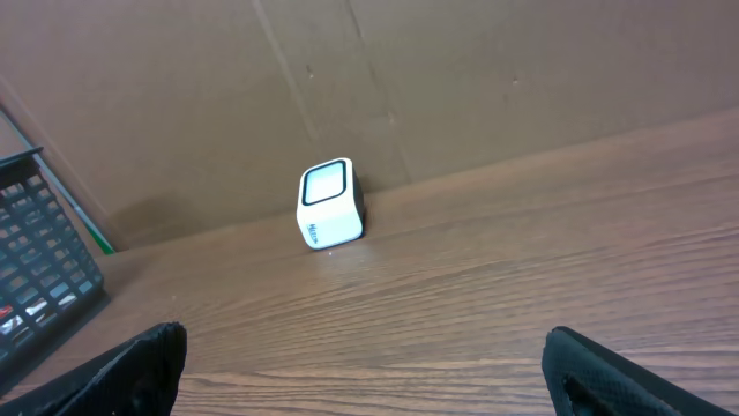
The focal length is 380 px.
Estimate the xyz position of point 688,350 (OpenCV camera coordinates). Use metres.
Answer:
(0.212, 0.095, 0.244)

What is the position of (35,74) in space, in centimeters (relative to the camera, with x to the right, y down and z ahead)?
(-66.4, -26.5, 74.4)

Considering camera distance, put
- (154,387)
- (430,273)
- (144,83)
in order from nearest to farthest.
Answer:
(154,387), (430,273), (144,83)

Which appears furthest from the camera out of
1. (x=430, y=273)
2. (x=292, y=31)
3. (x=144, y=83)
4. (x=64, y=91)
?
(x=64, y=91)

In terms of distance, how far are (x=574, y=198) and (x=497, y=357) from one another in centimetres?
24.0

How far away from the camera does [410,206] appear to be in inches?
22.62

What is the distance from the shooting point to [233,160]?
2.381 ft

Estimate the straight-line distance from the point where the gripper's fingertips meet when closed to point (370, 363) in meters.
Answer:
0.259

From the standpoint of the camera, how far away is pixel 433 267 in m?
0.419

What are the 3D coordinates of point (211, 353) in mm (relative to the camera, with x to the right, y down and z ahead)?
(-179, 169, 431)

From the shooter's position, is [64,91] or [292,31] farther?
[64,91]

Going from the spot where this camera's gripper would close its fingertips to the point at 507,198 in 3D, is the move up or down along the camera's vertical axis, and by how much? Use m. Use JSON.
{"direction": "up", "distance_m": 0.046}

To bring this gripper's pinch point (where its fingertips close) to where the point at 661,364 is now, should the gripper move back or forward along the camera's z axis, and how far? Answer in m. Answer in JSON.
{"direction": "forward", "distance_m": 0.147}

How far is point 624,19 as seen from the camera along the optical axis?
18.16 inches

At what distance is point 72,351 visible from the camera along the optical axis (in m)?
0.554

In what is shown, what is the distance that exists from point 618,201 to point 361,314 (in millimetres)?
301

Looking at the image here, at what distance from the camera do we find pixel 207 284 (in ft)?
1.938

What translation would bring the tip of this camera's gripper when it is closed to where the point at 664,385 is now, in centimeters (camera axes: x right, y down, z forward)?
(5.1, -0.4, -3.1)

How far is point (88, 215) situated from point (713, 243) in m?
1.162

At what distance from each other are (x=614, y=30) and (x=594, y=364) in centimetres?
54.1

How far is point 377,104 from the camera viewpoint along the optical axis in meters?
0.596

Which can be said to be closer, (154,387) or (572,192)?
(154,387)

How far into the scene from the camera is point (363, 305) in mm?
407

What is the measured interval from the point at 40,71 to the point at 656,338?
1.037 m

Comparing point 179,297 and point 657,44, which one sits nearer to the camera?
point 657,44

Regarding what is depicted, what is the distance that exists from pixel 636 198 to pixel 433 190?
27.1 cm

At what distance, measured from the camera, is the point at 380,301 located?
402 mm
